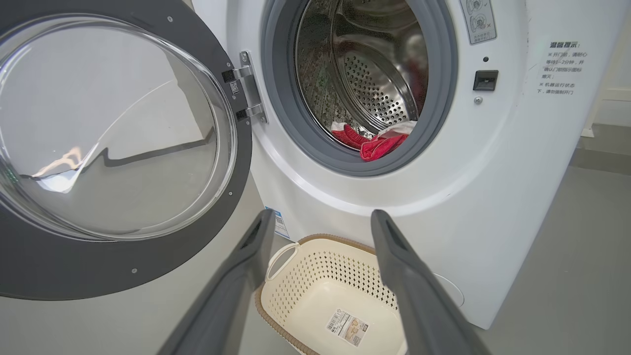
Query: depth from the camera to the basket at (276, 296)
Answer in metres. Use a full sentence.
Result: Seen from the camera, the basket at (276, 296) lies at a depth of 0.547 m.
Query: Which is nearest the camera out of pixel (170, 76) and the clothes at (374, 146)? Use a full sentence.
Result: Between pixel (170, 76) and the clothes at (374, 146), the one closer to the camera is pixel (170, 76).
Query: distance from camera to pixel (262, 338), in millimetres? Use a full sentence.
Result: Relative to the camera, pixel (262, 338) sits at a depth of 565 mm.
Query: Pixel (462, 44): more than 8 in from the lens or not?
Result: yep
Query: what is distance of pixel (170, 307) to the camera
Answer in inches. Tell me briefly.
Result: The camera is separated from pixel (170, 307) by 26.1 in.
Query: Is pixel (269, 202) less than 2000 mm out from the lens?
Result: yep
